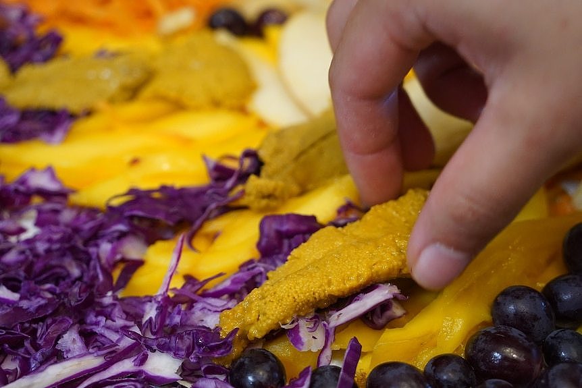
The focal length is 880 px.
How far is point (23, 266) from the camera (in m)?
0.27
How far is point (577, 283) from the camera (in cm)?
23.7
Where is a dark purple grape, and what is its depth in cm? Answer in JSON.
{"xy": [524, 312], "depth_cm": 23.1}
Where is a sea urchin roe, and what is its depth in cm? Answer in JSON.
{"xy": [327, 268], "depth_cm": 23.3}
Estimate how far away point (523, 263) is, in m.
0.25
